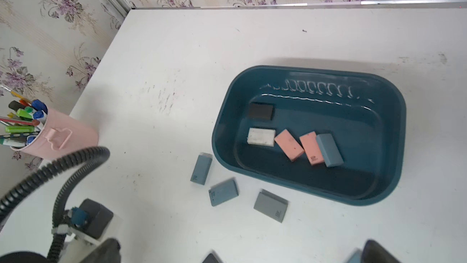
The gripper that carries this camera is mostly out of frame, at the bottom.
how far ahead of the gripper tips is the blue-grey eraser seen at 325,140 along its axis
Reply in plain English. -> Around 23.9 cm to go.
For alignment with the blue eraser seen at 224,191, would you move the gripper left or right? Reply in plain English. -> Left, as far as I can tell.
To center the gripper on the blue-grey eraser seen at 325,140, go left or right? Reply in plain English. -> Should be right.
Along the gripper's forward direction, how far do the fingertips have left to the blue eraser seen at 224,191? Reply in plain English. -> Around 23.1 cm to go.
